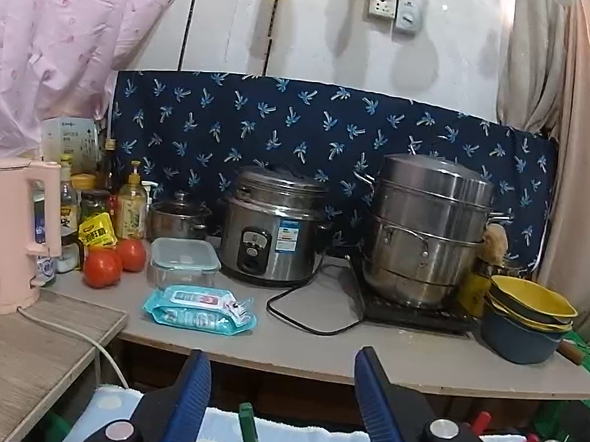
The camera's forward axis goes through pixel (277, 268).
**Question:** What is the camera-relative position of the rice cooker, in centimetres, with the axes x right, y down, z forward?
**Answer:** (-1.5, -6.8, 85.1)

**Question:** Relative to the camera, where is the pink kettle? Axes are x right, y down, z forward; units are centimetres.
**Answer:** (-42.1, -3.2, 48.8)

